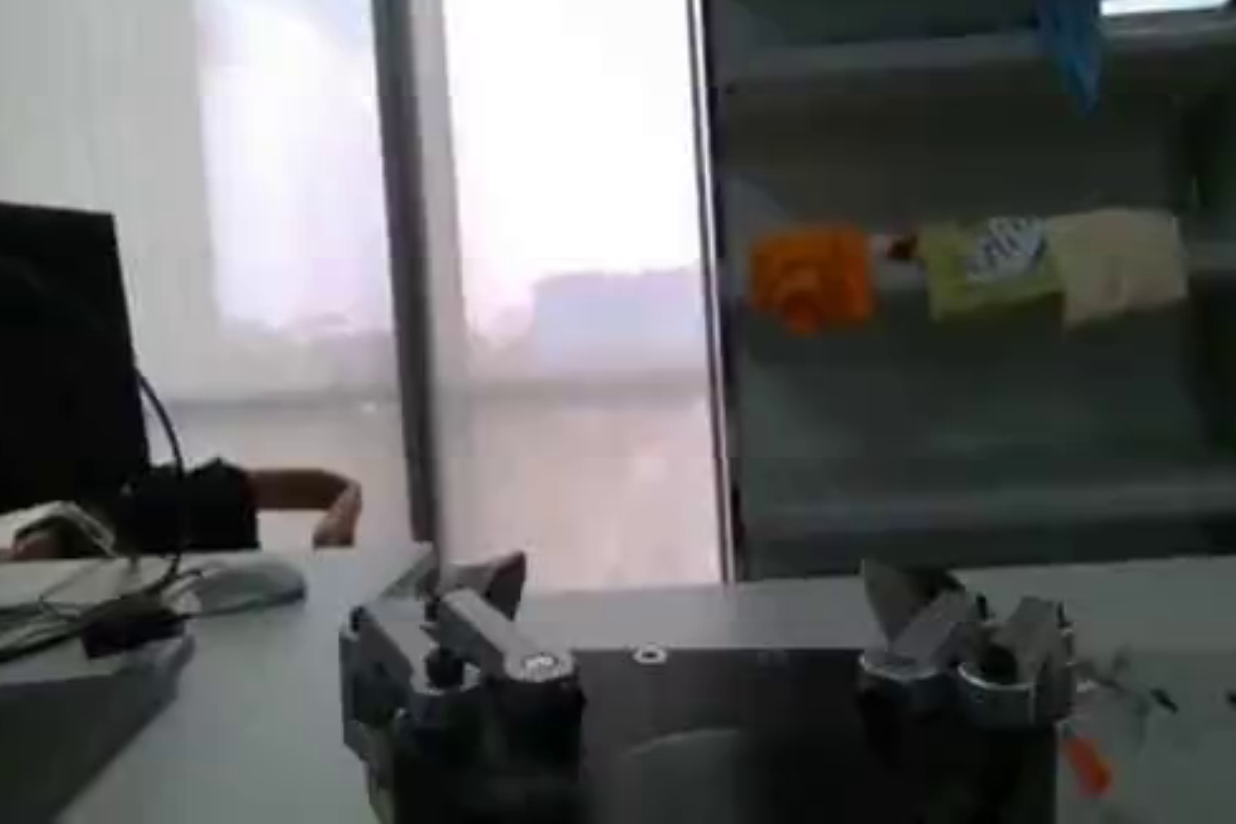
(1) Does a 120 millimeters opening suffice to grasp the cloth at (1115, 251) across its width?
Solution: no
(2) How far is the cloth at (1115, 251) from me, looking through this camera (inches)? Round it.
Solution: 49
